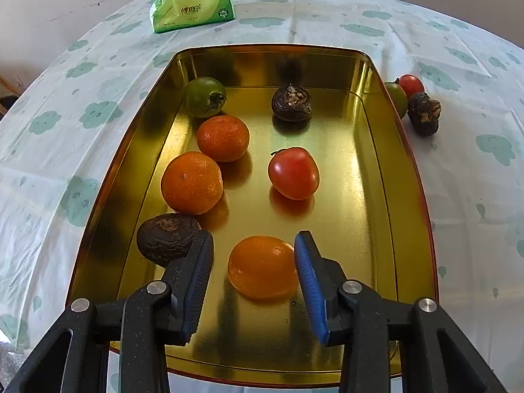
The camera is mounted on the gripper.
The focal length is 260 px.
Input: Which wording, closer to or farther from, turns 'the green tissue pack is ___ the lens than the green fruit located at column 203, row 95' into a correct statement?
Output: farther from
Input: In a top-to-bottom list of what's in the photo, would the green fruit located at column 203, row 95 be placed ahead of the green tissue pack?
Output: no
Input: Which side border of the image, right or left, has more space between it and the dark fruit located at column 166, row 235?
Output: right
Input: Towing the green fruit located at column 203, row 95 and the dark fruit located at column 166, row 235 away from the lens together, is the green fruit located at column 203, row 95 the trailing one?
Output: no
